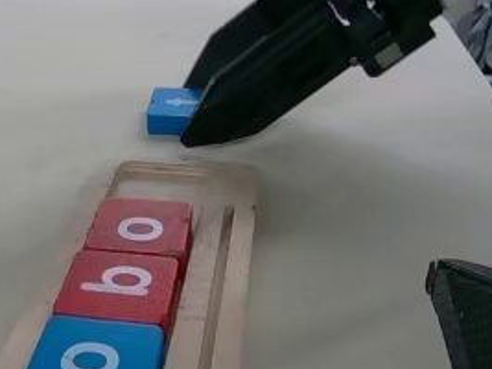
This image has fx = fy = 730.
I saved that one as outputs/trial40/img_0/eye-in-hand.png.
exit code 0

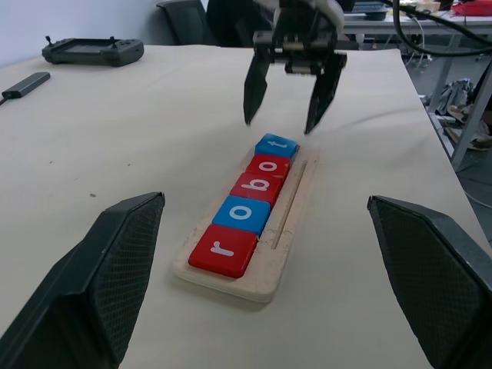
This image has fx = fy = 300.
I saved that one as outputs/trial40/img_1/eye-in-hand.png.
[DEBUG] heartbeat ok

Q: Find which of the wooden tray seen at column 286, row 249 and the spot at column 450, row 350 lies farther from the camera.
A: The wooden tray seen at column 286, row 249.
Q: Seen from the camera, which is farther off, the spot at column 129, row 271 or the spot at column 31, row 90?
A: The spot at column 31, row 90.
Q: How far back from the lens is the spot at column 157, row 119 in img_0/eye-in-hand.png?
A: About 293 millimetres.
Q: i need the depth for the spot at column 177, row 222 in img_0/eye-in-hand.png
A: About 229 millimetres.
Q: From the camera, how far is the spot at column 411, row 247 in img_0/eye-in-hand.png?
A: About 244 millimetres.
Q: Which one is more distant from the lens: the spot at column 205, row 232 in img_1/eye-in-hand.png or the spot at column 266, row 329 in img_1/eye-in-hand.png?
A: The spot at column 205, row 232 in img_1/eye-in-hand.png.
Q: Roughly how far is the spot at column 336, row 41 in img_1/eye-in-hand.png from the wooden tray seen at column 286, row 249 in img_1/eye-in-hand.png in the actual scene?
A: About 192 millimetres.
